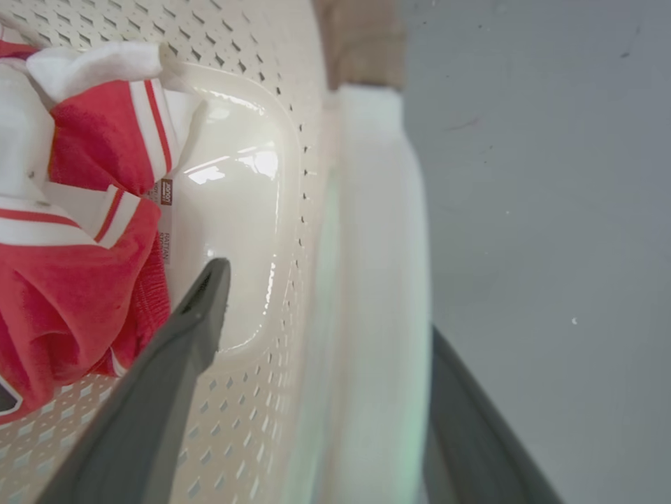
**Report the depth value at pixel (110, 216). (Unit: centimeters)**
Close to 16.2 cm.

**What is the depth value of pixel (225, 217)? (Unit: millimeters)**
218 mm or so.

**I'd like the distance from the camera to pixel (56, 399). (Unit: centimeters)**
The depth is 18.5 cm.

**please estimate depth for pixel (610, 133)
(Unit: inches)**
I'd say 7.9 in.

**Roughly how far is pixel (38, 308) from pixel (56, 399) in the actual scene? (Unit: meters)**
About 0.082 m, straight-line.

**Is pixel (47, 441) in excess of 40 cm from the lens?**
No

